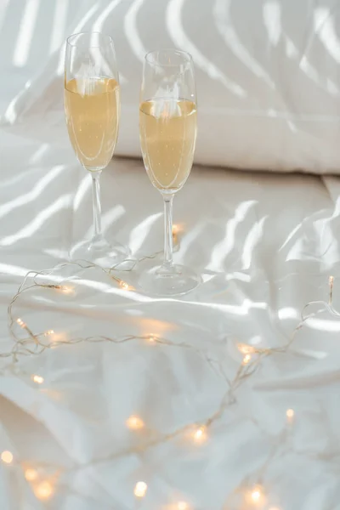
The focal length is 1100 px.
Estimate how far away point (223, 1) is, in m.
1.14
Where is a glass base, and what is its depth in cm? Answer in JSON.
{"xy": [168, 280], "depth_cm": 103.1}
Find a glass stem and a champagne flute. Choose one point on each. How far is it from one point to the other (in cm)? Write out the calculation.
Glass stem: pixel (168, 231), depth ≈ 104.0 cm
Champagne flute: pixel (168, 151), depth ≈ 97.8 cm
Gap in the image plane ≈ 7.0 cm
Depth gap = 104.0 − 97.8 = 6.2 cm
Distance = √(gap in the image plane² + depth gap²) = √(7.0² + 6.2²) = 9.4 cm
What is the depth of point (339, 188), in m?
1.17
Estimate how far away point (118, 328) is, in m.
0.96
